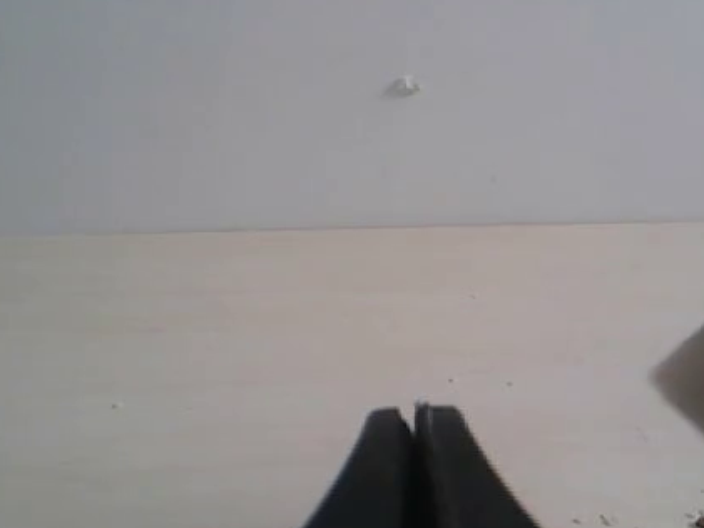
Let me know the depth of point (273, 241).
A: 20.3 cm
B: 68.1 cm
C: 30.4 cm
D: 45.5 cm
B
Point (64, 64) to point (273, 241), how far?
A: 38.4 cm
B: 10.7 cm
C: 20.3 cm
D: 72.7 cm
C
What depth would a depth sensor at the camera report for point (472, 383)?
A: 100.9 cm
B: 51.6 cm
B
Find the depth of point (141, 201).
A: 67.2 cm
B: 96.6 cm
A
